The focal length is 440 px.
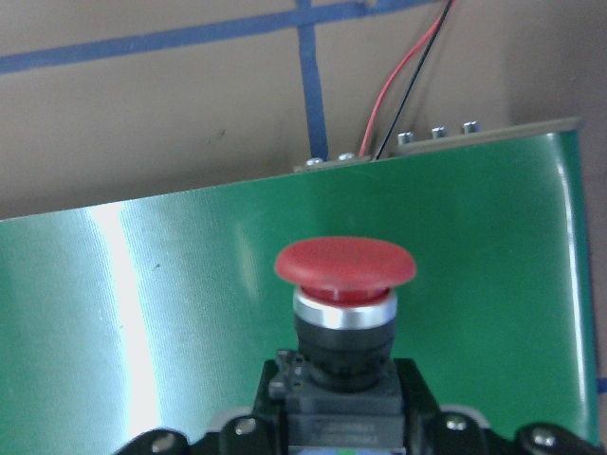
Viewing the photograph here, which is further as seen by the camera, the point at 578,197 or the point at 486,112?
the point at 486,112

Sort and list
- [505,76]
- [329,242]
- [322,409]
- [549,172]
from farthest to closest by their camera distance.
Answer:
[505,76]
[549,172]
[329,242]
[322,409]

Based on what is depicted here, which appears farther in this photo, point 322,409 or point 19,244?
point 19,244

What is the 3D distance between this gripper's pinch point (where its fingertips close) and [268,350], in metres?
0.051

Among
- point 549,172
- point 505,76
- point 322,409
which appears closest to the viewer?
point 322,409

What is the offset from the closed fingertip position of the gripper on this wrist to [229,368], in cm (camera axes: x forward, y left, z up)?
(4.3, 4.7, -0.7)

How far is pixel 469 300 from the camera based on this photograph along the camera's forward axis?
198 mm

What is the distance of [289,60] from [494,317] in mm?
175

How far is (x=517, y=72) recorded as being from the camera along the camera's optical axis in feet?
0.826

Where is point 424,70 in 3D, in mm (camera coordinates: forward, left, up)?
(253, -68, 90)

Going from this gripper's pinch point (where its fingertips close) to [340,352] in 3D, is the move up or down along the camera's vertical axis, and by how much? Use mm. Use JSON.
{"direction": "up", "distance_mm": 21}

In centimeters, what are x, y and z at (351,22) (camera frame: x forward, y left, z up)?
(25.1, -2.6, 11.7)

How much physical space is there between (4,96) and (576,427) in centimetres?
35.1

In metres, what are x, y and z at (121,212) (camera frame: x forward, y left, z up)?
(0.195, 0.081, 0.007)

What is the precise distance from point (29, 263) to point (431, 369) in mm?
189

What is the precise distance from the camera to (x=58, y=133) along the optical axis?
0.861 feet

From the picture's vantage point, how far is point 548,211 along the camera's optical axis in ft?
0.631

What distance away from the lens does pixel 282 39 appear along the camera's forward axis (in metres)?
0.253

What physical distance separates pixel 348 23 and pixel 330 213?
0.125 meters

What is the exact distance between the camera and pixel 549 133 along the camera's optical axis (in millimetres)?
187

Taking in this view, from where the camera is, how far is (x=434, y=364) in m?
0.200

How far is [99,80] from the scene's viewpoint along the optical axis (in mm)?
258

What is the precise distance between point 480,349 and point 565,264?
2.09 inches

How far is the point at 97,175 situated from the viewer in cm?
26.5

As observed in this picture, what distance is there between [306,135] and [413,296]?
115 mm

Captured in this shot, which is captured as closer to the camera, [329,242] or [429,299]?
[329,242]

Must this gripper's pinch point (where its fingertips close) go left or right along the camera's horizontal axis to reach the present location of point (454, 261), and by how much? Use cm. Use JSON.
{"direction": "right", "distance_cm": 5.4}
